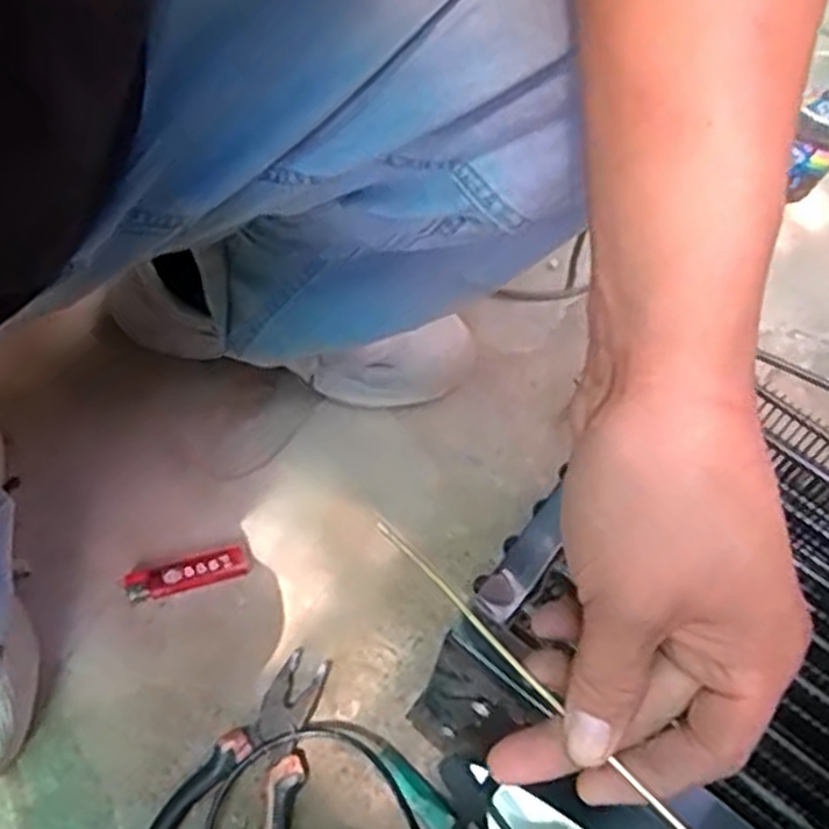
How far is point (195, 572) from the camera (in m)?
0.65
